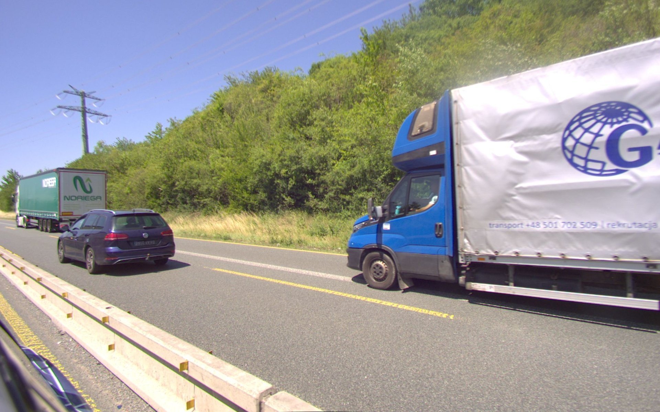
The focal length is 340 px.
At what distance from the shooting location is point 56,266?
928cm

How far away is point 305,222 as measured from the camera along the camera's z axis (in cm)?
1627

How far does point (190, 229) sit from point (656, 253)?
6844 mm

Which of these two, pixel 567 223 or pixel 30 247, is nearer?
pixel 567 223

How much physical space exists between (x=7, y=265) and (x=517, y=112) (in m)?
10.3

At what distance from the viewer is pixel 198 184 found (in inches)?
893

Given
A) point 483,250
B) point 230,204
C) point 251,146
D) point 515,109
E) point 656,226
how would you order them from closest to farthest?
point 656,226, point 515,109, point 483,250, point 251,146, point 230,204

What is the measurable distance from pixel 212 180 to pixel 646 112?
74.1 ft

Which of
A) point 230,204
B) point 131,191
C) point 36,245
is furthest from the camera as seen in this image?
point 131,191

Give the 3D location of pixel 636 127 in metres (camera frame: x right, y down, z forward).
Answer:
(3.36, -0.81, 3.69)

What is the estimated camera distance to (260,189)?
62.4 ft

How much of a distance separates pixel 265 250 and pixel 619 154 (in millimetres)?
9840

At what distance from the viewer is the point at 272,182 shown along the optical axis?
717 inches

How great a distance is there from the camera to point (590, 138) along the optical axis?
3.93m

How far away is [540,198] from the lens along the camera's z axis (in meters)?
4.47

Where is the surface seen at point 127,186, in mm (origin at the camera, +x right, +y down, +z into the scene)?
(-20330, -1849, 35317)

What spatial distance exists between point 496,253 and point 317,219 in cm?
1160

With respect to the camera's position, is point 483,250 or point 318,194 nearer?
point 483,250

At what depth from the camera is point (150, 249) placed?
617 centimetres

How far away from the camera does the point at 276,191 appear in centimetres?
1819

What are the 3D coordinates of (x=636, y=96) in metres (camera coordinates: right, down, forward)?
(3.36, -1.13, 3.69)

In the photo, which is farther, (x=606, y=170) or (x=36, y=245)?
(x=36, y=245)

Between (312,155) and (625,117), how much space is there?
12.7m
